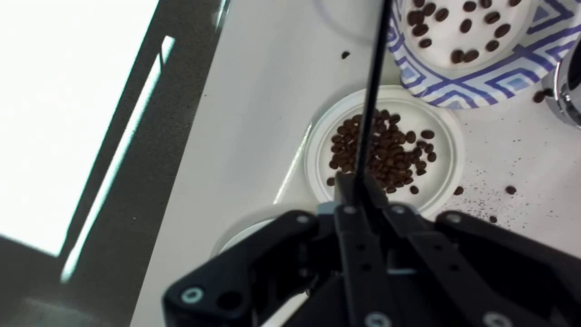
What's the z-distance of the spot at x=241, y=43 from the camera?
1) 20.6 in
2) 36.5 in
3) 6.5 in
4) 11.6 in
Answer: 4
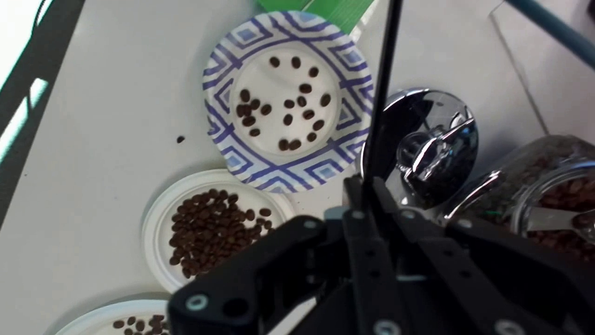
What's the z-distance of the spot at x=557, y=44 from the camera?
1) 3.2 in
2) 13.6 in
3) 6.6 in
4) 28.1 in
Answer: 2
